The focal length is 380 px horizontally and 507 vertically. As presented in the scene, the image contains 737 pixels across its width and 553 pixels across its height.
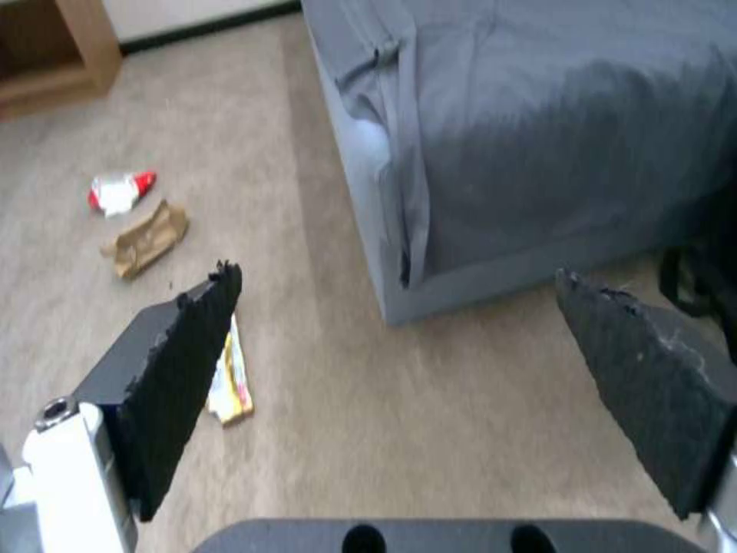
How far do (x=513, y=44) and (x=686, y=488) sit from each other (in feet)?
1.65

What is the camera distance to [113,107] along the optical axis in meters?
1.36

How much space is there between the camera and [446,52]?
493 millimetres

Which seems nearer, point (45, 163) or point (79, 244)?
point (79, 244)

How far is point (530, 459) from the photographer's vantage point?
1.710ft

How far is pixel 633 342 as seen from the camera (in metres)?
0.09

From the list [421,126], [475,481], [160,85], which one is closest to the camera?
[421,126]

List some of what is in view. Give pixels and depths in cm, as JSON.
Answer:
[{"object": "yellow-brown wrapper", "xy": [230, 376], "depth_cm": 64.1}]

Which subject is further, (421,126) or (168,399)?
(421,126)

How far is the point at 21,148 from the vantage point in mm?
1244

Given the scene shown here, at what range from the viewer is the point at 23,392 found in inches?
26.73

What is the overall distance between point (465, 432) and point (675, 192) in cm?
39.6

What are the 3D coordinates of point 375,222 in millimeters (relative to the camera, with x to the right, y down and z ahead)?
(7, -54, 490)

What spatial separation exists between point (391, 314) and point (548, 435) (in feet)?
0.91

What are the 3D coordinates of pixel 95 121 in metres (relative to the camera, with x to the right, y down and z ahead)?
(-0.960, -0.408, 1.301)

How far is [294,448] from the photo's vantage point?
56.7 cm

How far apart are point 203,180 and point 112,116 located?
1.968ft

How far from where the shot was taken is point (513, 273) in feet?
2.15
